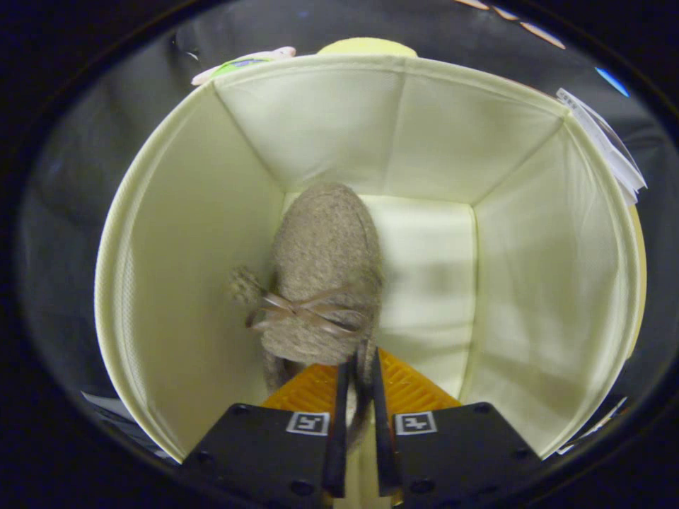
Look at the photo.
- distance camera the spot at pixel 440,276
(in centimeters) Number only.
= 21.1
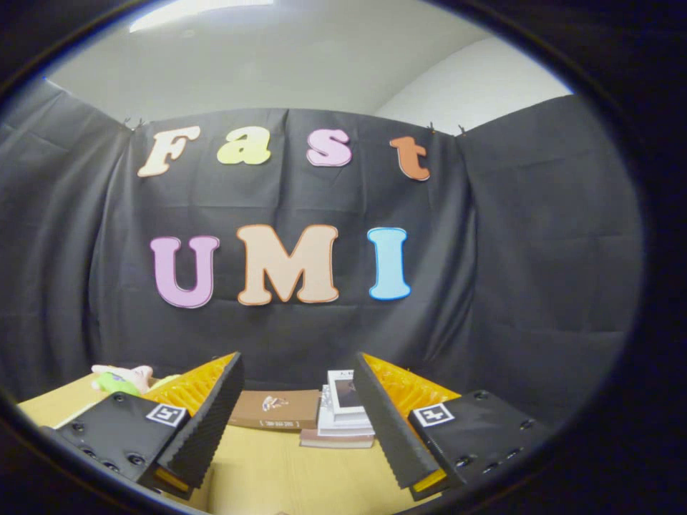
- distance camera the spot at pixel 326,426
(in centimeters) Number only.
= 36.8
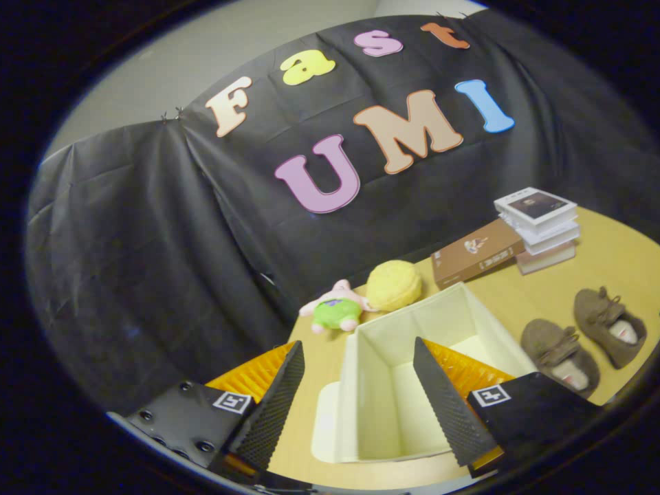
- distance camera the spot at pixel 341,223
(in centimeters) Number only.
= 90.3
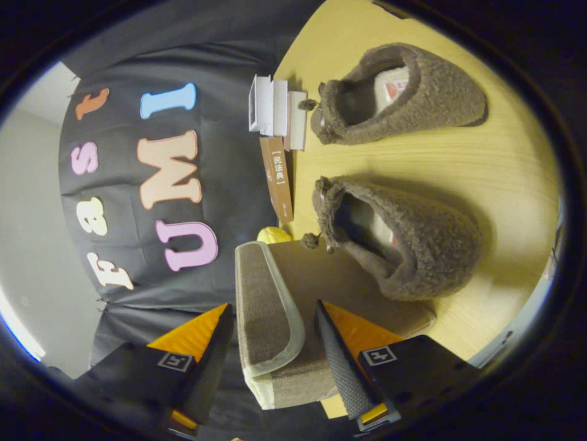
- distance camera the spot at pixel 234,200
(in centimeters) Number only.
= 89.5
